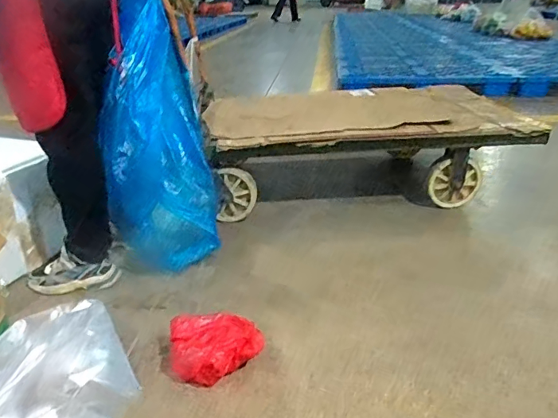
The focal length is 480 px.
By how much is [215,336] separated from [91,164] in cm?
55.3

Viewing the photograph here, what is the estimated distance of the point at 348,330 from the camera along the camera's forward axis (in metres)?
1.113

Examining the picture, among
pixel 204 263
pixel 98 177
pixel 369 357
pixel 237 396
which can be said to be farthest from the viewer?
pixel 204 263

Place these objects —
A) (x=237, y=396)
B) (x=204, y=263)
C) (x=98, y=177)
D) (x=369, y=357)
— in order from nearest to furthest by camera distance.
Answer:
(x=237, y=396) < (x=369, y=357) < (x=98, y=177) < (x=204, y=263)

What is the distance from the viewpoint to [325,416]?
2.914 ft

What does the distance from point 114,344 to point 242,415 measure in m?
0.347

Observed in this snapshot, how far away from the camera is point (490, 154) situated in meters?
2.097

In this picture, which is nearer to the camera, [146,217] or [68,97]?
[68,97]

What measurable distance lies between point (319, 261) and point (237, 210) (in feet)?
1.186

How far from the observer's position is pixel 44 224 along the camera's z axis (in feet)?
4.453

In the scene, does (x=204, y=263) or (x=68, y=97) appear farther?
(x=204, y=263)

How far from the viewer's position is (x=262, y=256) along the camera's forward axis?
143.3cm

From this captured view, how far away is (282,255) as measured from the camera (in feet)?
4.718

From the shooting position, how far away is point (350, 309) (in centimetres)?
120.7

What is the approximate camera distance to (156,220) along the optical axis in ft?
4.217

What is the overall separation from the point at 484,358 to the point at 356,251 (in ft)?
1.610

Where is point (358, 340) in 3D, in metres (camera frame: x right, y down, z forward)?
(0.179, 0.298, 1.085)

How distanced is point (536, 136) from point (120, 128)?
1306mm

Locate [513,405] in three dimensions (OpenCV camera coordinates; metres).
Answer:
(0.436, 0.367, 0.904)

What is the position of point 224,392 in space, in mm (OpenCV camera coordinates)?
(-107, 364, 942)

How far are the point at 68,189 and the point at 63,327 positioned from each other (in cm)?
36.6

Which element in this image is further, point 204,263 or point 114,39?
point 204,263

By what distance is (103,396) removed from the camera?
0.928 meters
